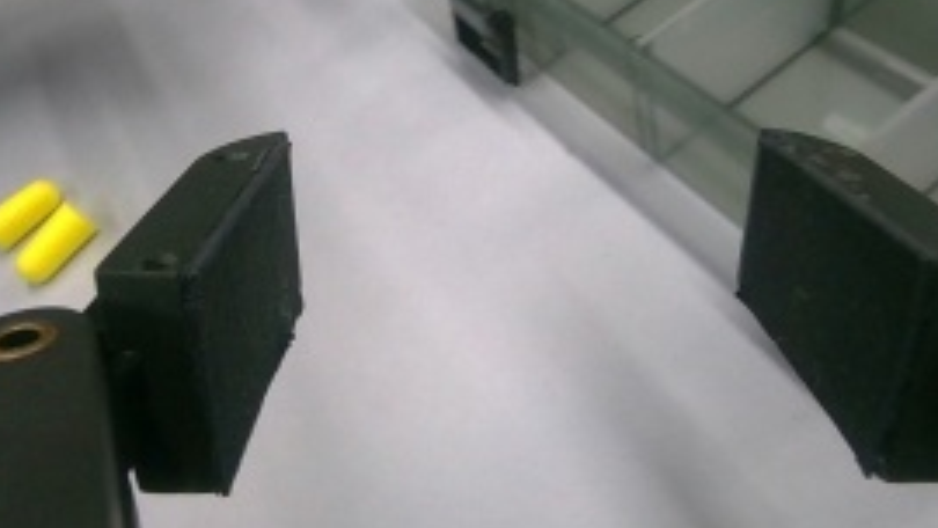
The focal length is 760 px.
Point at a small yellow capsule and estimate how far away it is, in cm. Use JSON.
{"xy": [67, 227], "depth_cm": 22.2}
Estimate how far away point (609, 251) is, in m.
0.18
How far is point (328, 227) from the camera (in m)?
0.21
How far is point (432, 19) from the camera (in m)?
0.25
